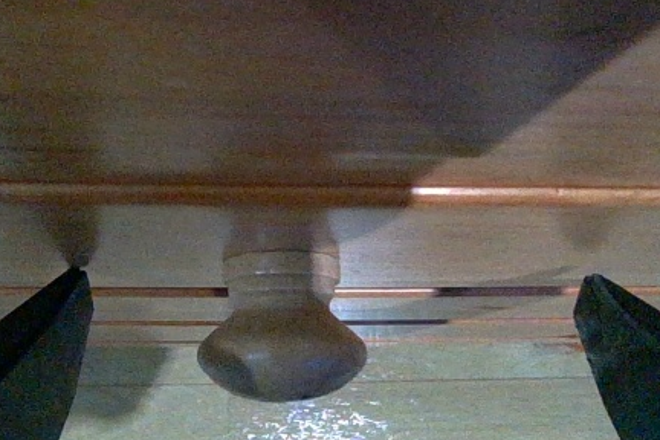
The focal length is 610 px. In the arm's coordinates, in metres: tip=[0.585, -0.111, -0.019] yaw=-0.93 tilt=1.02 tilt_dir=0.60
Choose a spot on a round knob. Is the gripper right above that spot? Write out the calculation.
Round knob: at (281, 330)
Spot straight below the gripper: (330, 296)
Gap right in the image ≈ -0.008 m
Gap up in the image ≈ -0.008 m
Image right, in the arm's axes = (cos(yaw), sin(yaw)) = (cos(-0.93), sin(-0.93)) = (0.598, -0.802)
Image up, in the arm's axes = (-sin(yaw), cos(yaw)) = (0.802, 0.598)
Move = gap right × image right + gap up × image up = -0.008 × (0.598, -0.802) + (-0.008) × (0.802, 0.598) = (-0.011, 0.002) m
Target = tip + move = (0.585, -0.111) + (-0.011, 0.002) = (0.574, -0.109) m
Length of the move = √((-0.011)² + 0.002²) = 0.011 m
Lined up (within 0.02 m)? 0.011 < 0.02, so yes
